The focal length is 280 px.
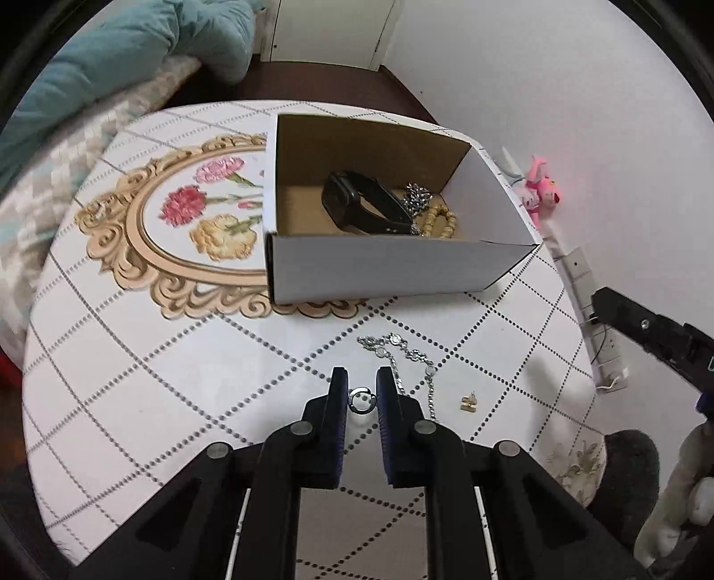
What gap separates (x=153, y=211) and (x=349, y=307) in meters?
0.19

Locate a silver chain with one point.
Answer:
(417, 199)

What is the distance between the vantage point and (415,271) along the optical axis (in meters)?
0.17

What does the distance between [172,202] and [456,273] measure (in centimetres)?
23.5

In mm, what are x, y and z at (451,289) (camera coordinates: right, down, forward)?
(71, -11, 204)

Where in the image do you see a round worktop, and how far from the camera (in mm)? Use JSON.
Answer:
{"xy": [134, 357], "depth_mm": 128}

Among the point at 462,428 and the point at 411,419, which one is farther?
the point at 462,428

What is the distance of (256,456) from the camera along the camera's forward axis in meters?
0.07

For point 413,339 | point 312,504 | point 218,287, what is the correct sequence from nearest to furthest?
point 312,504
point 218,287
point 413,339

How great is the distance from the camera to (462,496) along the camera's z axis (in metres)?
0.05

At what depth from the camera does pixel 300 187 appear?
21.7 cm

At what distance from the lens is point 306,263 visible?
5.28 inches

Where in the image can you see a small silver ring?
(360, 398)

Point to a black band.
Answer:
(362, 205)

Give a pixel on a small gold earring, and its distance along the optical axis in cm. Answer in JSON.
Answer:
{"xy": [469, 403], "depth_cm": 17.5}

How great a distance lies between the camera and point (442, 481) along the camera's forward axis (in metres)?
0.06

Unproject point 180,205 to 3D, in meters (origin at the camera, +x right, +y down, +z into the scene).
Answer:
(-0.150, -0.082, 0.182)

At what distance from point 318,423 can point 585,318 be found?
0.87 meters

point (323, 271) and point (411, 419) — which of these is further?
point (323, 271)

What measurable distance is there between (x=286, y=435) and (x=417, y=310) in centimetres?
14.3

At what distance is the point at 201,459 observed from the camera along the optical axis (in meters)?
0.06

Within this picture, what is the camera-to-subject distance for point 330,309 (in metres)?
0.18

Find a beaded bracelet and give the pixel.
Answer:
(440,221)
